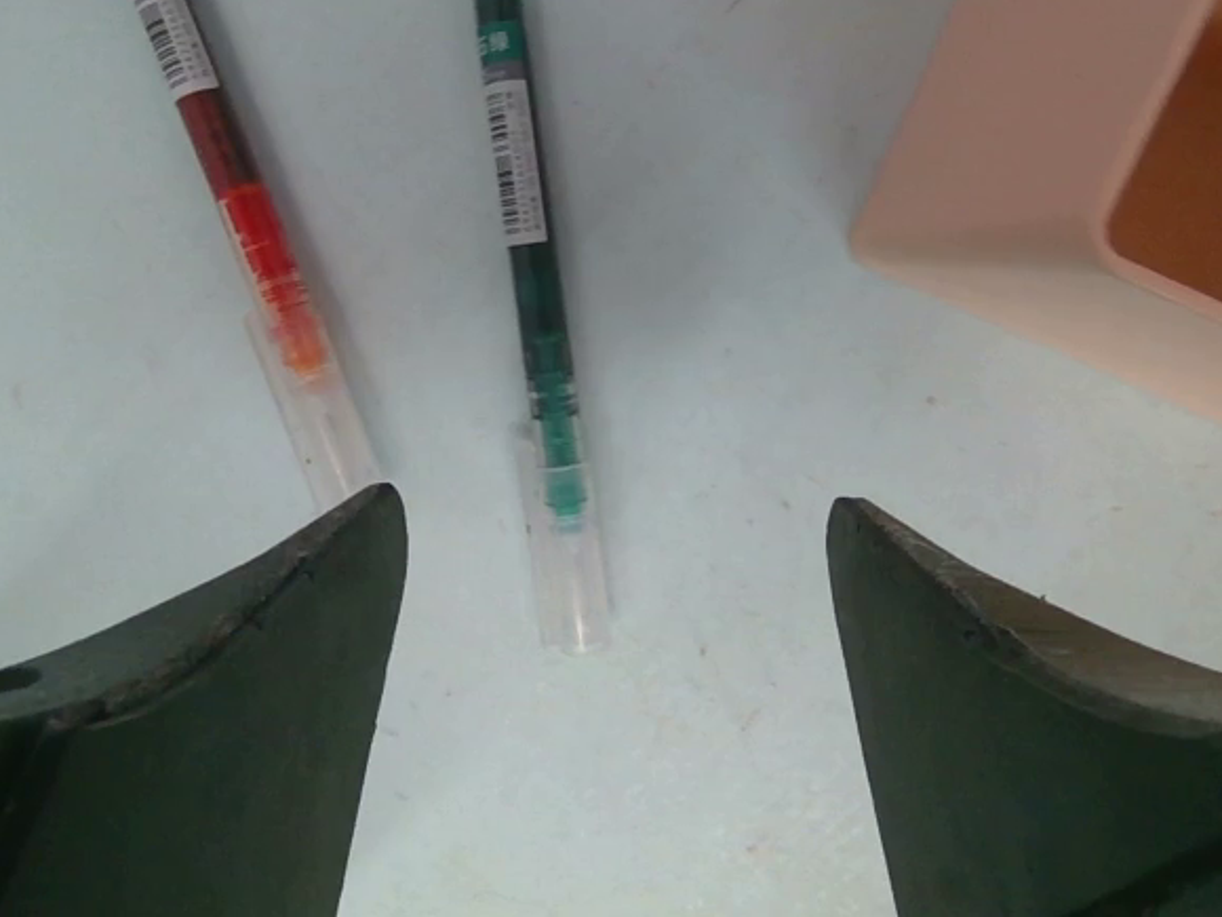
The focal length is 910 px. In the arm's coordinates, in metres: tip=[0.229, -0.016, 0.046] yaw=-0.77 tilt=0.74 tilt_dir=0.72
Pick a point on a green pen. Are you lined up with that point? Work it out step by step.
Green pen: at (557, 473)
Spot straight below the gripper: (599, 475)
Offset right in the image: about -0.009 m
Offset up in the image: about 0.002 m
Image right, in the arm's axes = (cos(yaw), sin(yaw)) = (cos(-0.77), sin(-0.77)) = (0.718, -0.696)
Image up, in the arm's axes = (-sin(yaw), cos(yaw)) = (0.696, 0.718)
Move = offset right * image right + offset up * image up = -0.009 * (0.718, -0.696) + 0.002 * (0.696, 0.718) = (-0.005, 0.008) m
Goal = tip + move = (0.229, -0.016) + (-0.005, 0.008) = (0.224, -0.008) m
Length of the move = sqrt((-0.005)^2 + 0.008^2) = 0.009 m
Lined up (within 0.02 m)? 0.009 < 0.02, so yes
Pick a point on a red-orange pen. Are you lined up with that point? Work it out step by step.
Red-orange pen: at (289, 336)
Spot straight below the gripper: (599, 475)
Offset right in the image: about -0.060 m
Offset up in the image: about 0.030 m
Image right, in the arm's axes = (cos(yaw), sin(yaw)) = (cos(-0.77), sin(-0.77)) = (0.718, -0.696)
Image up, in the arm's axes = (-sin(yaw), cos(yaw)) = (0.696, 0.718)
Move = offset right * image right + offset up * image up = -0.060 * (0.718, -0.696) + 0.030 * (0.696, 0.718) = (-0.022, 0.063) m
Goal = tip + move = (0.229, -0.016) + (-0.022, 0.063) = (0.207, 0.047) m
Length of the move = sqrt((-0.022)^2 + 0.063^2) = 0.067 m
Lined up (within 0.02 m)? 0.067 >= 0.02, so no
